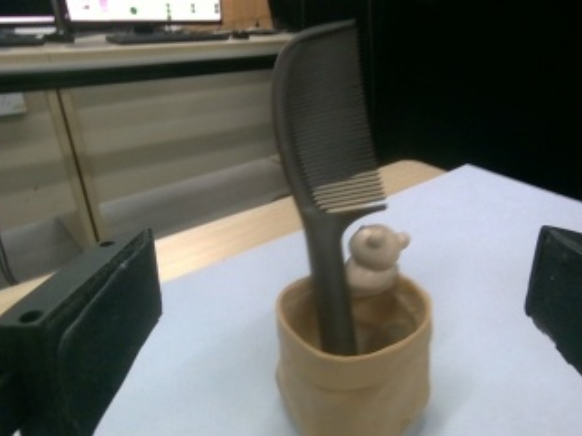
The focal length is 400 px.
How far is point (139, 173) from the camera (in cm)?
139.2
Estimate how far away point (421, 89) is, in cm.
123.3
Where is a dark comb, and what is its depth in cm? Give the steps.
Location: (324, 155)
Edge pixels: (294, 196), (380, 182)
Apparent size = √((380 − 294)² + (196 − 182)²) = 87 px
True size ≈ 4.5 cm
Depth = focal length × true size ÷ apparent size = 400 × 4.5 ÷ 87 = 20.7 cm
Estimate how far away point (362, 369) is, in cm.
16.5
